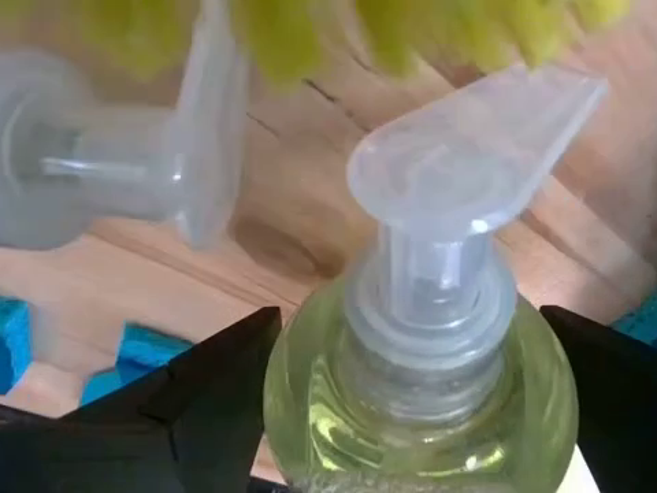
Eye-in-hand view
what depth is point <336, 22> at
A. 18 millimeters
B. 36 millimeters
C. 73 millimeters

C

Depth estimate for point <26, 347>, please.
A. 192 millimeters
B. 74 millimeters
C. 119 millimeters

A

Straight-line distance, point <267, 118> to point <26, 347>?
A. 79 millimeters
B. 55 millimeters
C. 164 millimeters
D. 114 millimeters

C

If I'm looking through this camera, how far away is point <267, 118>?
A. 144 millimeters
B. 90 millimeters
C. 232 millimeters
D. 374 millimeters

B

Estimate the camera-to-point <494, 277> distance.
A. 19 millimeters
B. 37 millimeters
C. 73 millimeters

C

